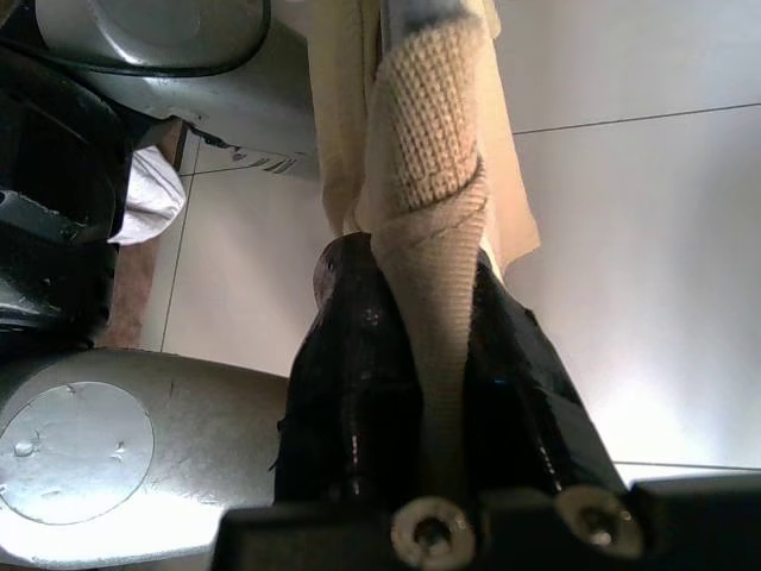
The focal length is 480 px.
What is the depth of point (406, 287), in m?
0.06
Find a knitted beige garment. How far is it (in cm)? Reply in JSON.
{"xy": [426, 190], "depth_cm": 6.1}
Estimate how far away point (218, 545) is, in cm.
5.6
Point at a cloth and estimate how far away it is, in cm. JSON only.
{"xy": [155, 190], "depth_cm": 87.7}
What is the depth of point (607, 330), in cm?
67.7
